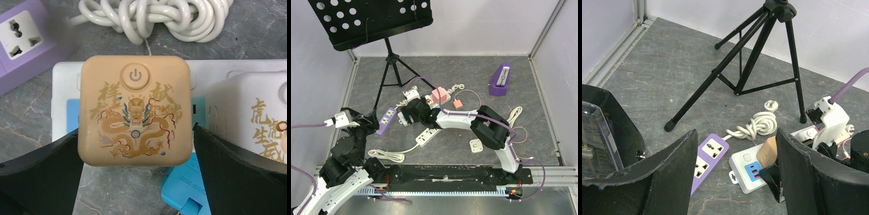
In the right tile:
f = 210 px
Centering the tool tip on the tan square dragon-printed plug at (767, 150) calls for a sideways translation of 55 mm to the right.
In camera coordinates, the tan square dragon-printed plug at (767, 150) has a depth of 405 mm.
